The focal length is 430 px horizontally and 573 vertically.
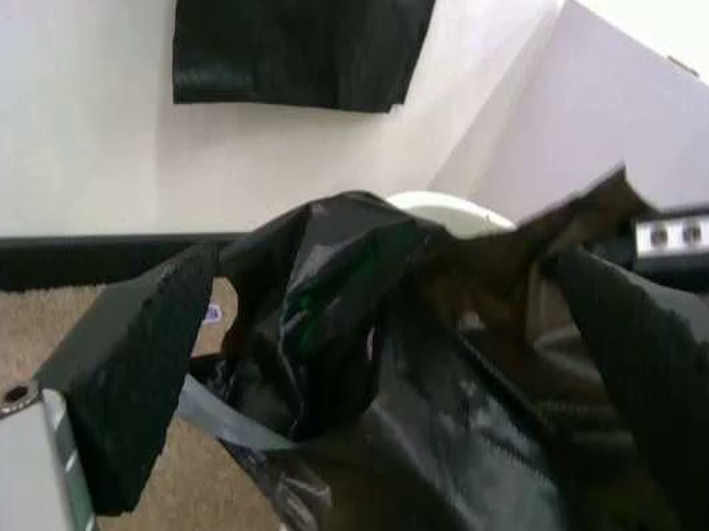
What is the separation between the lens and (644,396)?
0.091 metres

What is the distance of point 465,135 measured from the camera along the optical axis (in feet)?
2.386

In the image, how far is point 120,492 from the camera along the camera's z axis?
3.03 inches

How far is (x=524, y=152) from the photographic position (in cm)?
73.0

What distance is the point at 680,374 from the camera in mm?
82

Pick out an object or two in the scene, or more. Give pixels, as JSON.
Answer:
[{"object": "garbage bag", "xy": [406, 387]}]

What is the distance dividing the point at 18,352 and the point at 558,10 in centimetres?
79.4

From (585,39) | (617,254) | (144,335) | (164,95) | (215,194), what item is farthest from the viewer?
(585,39)

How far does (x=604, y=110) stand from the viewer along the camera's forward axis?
2.055ft

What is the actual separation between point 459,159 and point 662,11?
499 millimetres

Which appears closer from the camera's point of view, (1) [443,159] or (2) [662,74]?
(2) [662,74]

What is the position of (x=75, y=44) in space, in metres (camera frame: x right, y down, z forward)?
(-0.246, -0.146, 0.373)

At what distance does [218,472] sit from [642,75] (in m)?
0.655

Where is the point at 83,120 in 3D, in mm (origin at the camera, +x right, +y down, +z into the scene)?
(-260, -104, 409)

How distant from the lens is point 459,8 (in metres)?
0.579

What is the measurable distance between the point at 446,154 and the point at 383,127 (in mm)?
156

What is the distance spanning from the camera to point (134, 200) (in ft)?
1.569

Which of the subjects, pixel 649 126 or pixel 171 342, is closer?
pixel 171 342
